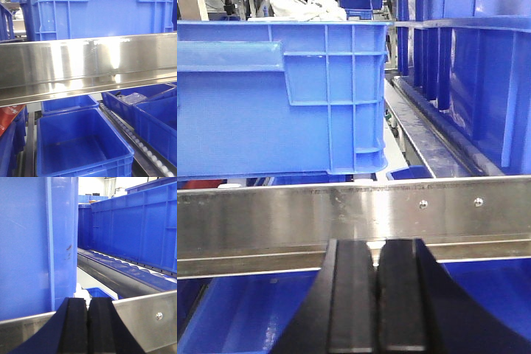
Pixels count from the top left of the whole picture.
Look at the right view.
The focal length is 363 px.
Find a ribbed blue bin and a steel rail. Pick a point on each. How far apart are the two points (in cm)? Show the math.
Ribbed blue bin: at (262, 95), depth ~ 36.5 cm
Steel rail: at (358, 214), depth ~ 36.5 cm
Offset in the image plane ~ 15.3 cm
Depth offset = 36.5 - 36.5 = 0.0 cm
Distance = sqrt(offset in the image plane**2 + depth offset**2) = sqrt(15.3**2 + 0.0**2) = 15.3 cm
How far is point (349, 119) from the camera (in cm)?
38.6
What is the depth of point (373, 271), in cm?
9.7
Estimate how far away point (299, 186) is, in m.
0.35
